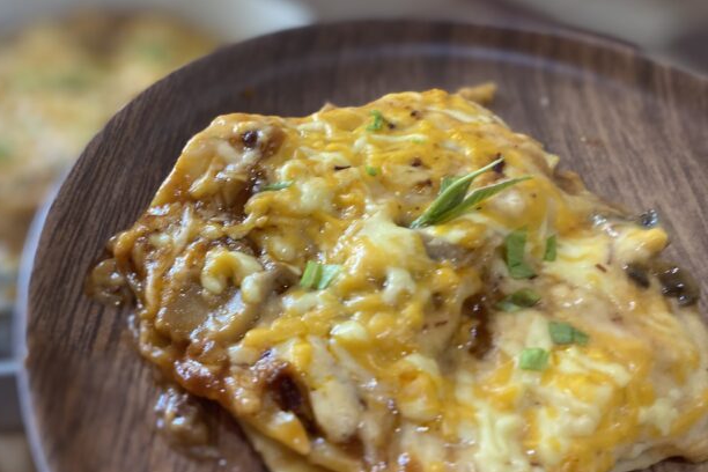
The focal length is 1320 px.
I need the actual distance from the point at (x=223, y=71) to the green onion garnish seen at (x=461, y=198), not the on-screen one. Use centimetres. It's about 8.9 cm.
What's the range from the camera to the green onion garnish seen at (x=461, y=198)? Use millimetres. Roughly 308 mm.
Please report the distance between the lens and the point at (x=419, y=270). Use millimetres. 302 mm.
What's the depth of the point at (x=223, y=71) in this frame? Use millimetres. That's 365 mm.
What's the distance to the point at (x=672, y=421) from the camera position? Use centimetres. Estimated at 29.9 cm.
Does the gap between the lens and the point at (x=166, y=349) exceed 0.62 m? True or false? False.
